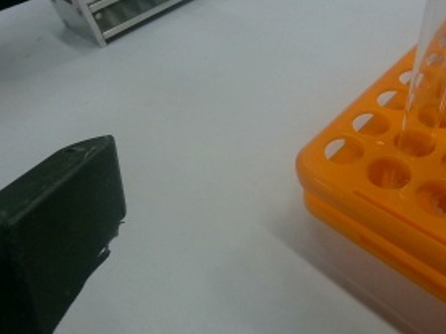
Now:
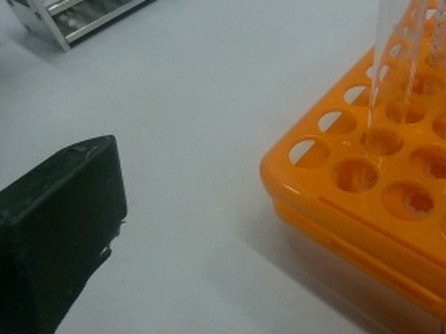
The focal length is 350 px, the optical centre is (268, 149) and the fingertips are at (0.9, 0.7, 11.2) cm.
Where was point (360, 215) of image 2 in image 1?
[394, 210]
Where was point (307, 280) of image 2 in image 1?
[334, 273]
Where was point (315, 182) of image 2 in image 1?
[349, 177]
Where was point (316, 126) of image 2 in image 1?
[351, 126]
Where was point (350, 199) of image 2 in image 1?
[384, 195]
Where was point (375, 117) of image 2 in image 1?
[409, 120]
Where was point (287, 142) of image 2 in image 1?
[323, 139]
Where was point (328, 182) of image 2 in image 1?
[362, 178]
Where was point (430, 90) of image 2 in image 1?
out of view
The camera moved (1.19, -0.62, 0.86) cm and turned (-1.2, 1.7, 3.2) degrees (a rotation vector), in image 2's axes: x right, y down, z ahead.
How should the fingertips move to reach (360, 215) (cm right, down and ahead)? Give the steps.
Match in image 1: (394, 210)
Lens distortion: small
Corrected for the turn = (394, 210) rotated by (1.2, -1.7, -3.2) degrees = (385, 195)
Disparity in x = 385 - 360 = 25 px
Pixels from centre = 385 - 268 = 117 px
Depth = (focal length * move right - pixels from centre * move ahead) / disparity = (350 * 1.19 - 117 * 0.86) / 25 = (416.5 - 100.62) / 25 = 315.88 / 25 = 12.6 cm
Right of the camera = (x - centre x) * depth / focal length = (360 - 268) * 12.6 / 350 = 3.3 cm
Down from the camera = (y - centre y) * depth / focal length = (215 - 149) * 12.6 / 350 = 2.4 cm
Offset = (right, down, depth) - fingertips = (3.3, 2.4, 12.6) - (0.9, 0.7, 11.2) = (2.4, 1.7, 1.4) cm
Between the fingers? no
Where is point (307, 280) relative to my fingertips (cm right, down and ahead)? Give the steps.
Match in image 1: (334, 273)
Lens distortion: small
Corrected for the turn = (334, 273) rotated by (1.2, -1.7, -3.2) degrees = (329, 261)
Disparity in x = 329 - 307 = 22 px
Pixels from centre = 329 - 268 = 61 px
Depth = (focal length * move right - pixels from centre * move ahead) / disparity = (350 * 1.19 - 61 * 0.86) / 22 = (416.5 - 52.46) / 22 = 364.04 / 22 = 16.5 cm
Right of the camera = (x - centre x) * depth / focal length = (307 - 268) * 16.5 / 350 = 1.8 cm
Down from the camera = (y - centre y) * depth / focal length = (280 - 149) * 16.5 / 350 = 6.2 cm
Offset = (right, down, depth) - fingertips = (1.8, 6.2, 16.5) - (0.9, 0.7, 11.2) = (0.9, 5.5, 5.3) cm
Between the fingers? no
